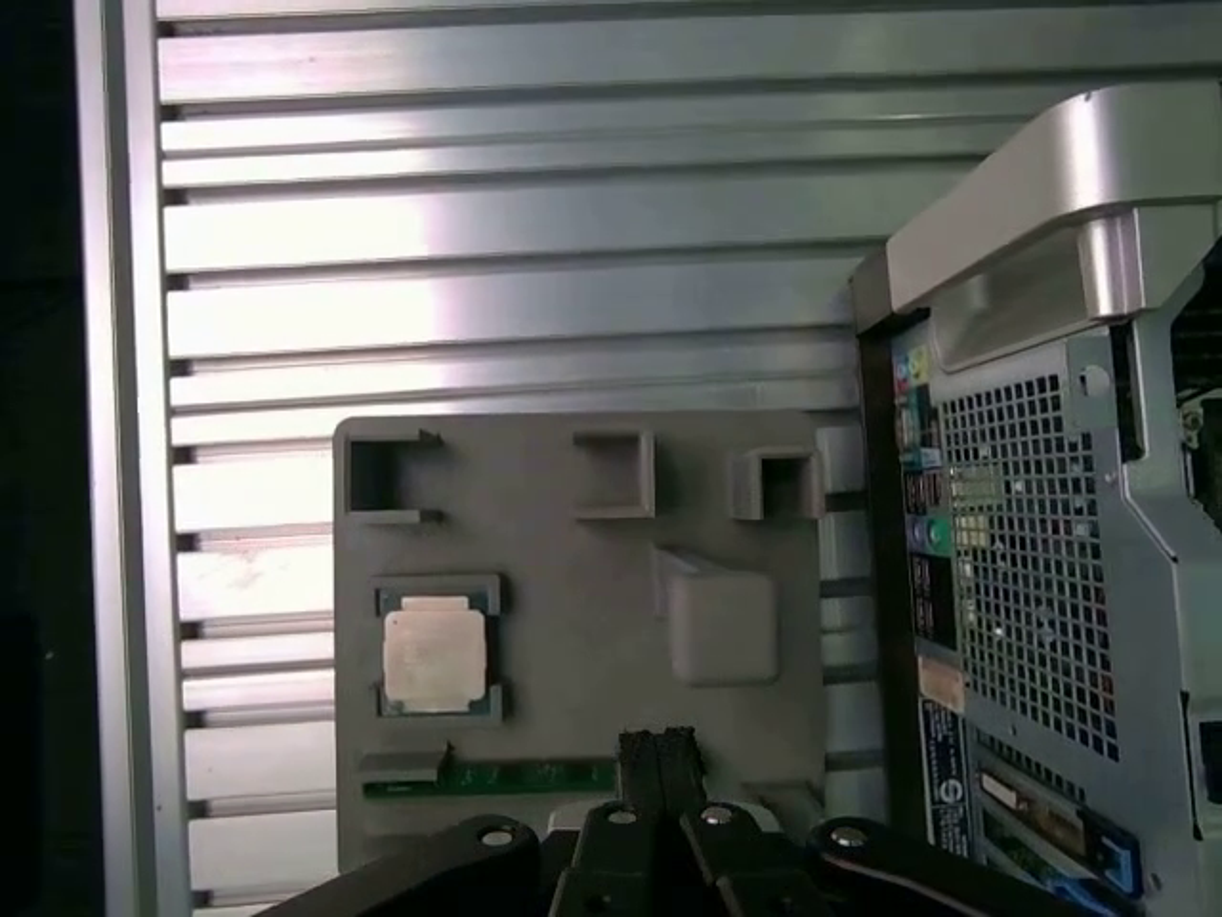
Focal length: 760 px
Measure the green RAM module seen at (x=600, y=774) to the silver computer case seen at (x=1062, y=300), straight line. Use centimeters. 24.8 cm
